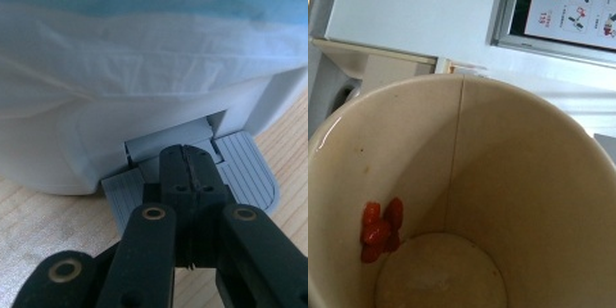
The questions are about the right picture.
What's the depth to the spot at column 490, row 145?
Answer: 11.0 cm
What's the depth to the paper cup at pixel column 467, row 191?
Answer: 13.3 cm
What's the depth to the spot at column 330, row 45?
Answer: 145.0 cm
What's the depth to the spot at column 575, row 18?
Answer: 145.6 cm
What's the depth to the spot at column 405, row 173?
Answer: 11.6 cm
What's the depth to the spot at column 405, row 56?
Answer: 144.7 cm
